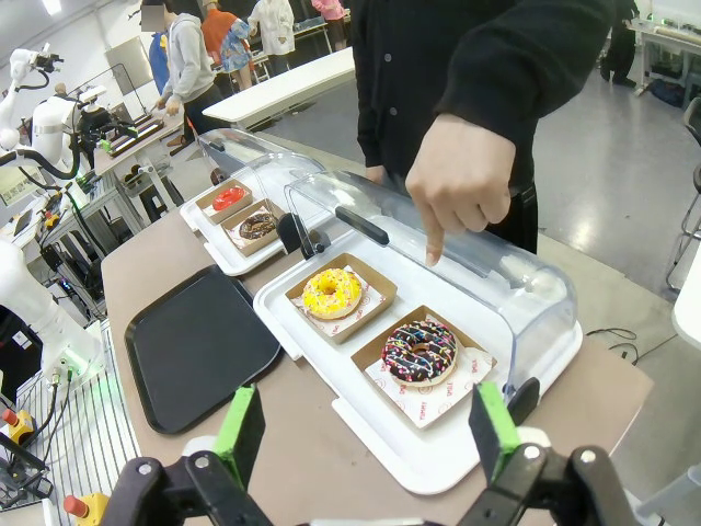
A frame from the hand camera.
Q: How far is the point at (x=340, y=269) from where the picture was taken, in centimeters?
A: Around 67.4 cm.
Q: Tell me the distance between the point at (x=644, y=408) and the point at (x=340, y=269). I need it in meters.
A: I get 1.194 m.
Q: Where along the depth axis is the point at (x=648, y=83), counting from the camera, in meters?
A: I'd estimate 2.699 m.
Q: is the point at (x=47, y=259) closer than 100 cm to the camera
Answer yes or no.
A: no
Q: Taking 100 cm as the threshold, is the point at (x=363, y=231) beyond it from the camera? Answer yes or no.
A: no
